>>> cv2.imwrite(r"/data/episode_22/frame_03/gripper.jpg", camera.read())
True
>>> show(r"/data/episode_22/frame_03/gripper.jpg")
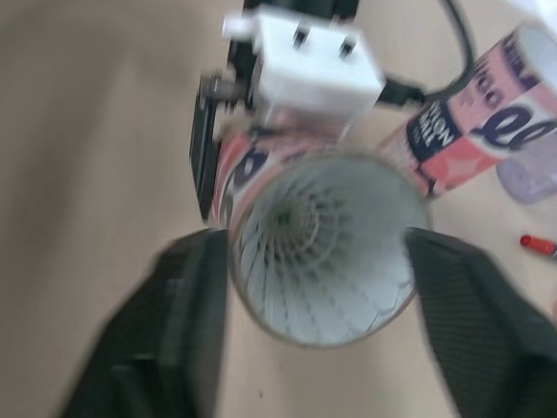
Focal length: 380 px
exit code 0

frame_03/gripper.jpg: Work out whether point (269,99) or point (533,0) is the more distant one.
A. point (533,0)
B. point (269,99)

A

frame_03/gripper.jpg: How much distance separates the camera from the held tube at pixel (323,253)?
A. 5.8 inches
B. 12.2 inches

A

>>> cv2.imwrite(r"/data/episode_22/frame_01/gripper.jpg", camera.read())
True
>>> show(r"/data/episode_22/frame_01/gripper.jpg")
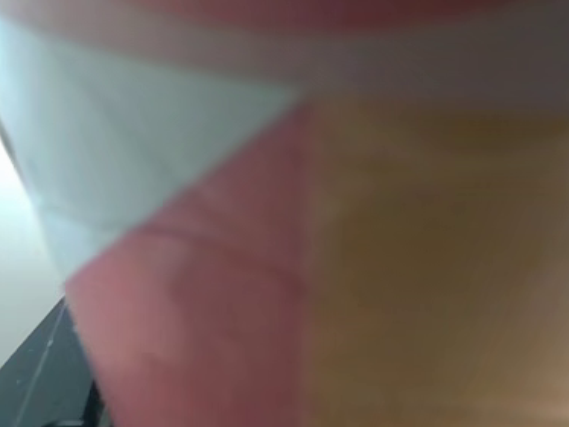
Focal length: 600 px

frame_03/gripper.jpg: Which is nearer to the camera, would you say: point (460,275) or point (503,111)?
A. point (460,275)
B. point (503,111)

A

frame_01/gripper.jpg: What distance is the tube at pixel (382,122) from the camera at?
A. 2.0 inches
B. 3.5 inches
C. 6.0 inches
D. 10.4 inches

A

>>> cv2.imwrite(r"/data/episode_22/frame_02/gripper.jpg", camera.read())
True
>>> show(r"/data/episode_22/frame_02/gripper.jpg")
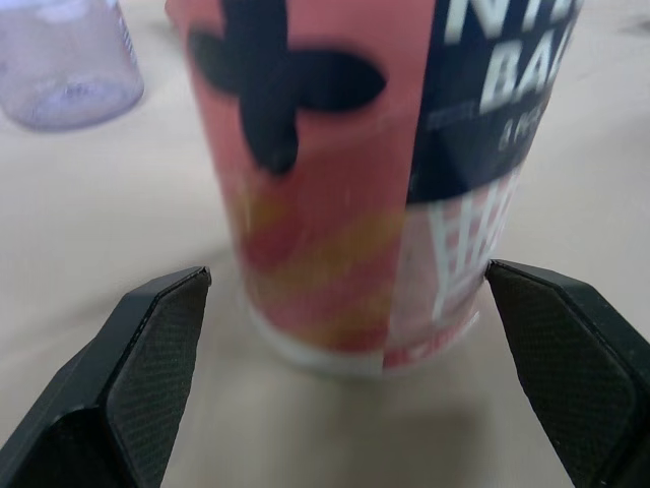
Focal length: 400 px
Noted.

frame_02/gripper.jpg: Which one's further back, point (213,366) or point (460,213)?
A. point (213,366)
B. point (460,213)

A

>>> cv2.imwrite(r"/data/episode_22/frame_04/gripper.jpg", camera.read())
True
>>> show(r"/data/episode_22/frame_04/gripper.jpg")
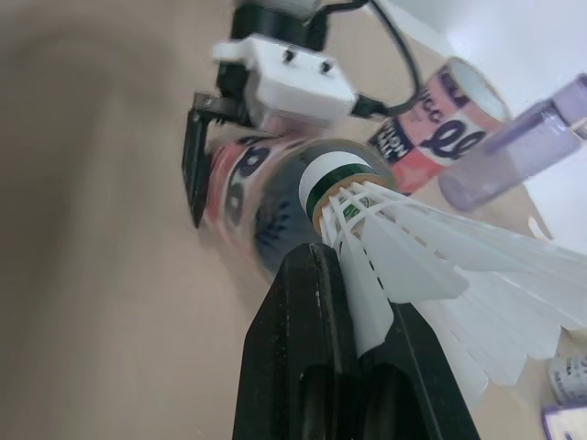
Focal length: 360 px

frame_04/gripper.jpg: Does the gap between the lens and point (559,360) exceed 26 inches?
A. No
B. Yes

A

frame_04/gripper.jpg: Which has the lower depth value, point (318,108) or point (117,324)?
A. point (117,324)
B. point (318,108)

B

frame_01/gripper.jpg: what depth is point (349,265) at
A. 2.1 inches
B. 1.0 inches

A

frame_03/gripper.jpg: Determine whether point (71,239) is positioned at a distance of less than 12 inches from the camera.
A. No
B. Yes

B

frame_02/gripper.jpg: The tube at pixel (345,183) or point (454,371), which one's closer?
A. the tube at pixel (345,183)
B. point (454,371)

A

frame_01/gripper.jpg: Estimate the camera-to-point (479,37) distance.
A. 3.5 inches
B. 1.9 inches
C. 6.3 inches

B

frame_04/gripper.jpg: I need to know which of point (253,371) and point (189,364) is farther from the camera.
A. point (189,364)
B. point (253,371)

A

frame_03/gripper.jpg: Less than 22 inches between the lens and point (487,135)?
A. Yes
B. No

A

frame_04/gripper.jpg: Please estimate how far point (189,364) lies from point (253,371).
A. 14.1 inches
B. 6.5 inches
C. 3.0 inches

B

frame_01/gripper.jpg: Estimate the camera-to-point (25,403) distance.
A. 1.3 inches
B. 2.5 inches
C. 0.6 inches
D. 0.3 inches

B

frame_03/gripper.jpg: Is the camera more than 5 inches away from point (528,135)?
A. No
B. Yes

B

